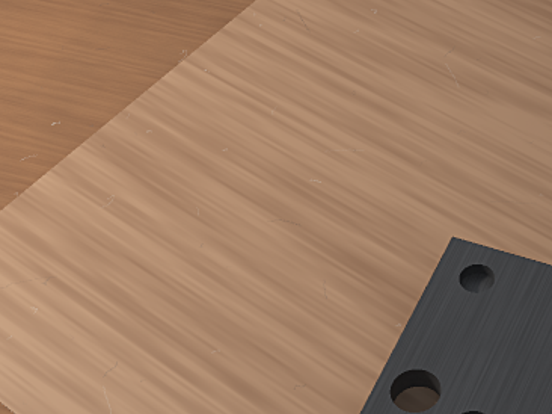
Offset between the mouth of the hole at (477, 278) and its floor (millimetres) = 6
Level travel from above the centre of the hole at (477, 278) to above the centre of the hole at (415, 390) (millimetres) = 59
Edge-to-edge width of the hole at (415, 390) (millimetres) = 20
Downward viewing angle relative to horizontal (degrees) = 48
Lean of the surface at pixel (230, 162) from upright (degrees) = 90
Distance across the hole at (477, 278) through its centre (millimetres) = 15
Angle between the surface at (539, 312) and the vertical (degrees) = 90
